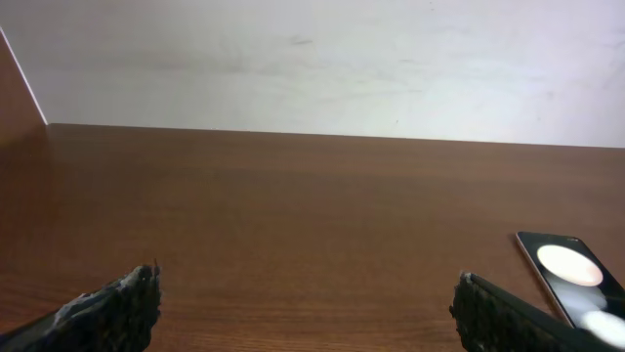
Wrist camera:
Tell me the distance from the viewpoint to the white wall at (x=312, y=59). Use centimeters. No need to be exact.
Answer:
56 centimeters.
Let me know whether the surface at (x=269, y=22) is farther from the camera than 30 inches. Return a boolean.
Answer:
False
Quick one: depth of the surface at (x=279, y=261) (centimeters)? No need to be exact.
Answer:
34 centimeters.
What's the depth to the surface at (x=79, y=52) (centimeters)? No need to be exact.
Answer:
57 centimeters.
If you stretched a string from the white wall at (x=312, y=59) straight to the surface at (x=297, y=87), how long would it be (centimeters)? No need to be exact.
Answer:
6 centimeters.
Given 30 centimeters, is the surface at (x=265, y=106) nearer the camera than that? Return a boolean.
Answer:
False
